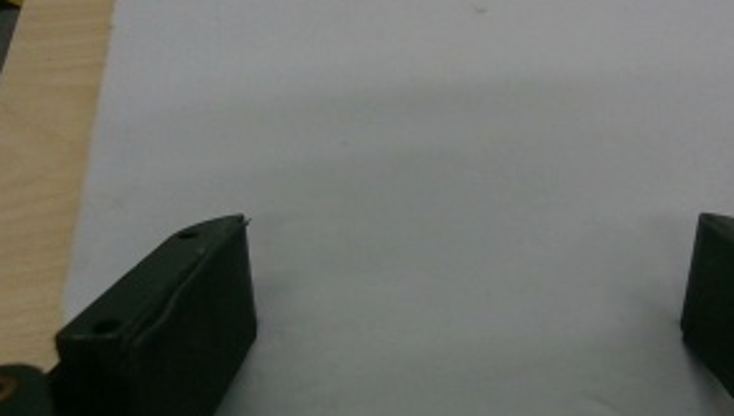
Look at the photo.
the white sheet seen at (460, 92) distance from lens (centimeters):
11.7
the surface at (590, 343) depth from viewpoint (centimeters):
8.4
d(the white sheet seen at (460, 92), the surface at (549, 34)) (centimeters):
3.0
the surface at (69, 92) distance from lens (centimeters):
16.2
far object the surface at (146, 249) vs the surface at (549, 34):
surface at (549, 34)
distance between the surface at (69, 92) and the surface at (539, 376) (centimeters):
14.6
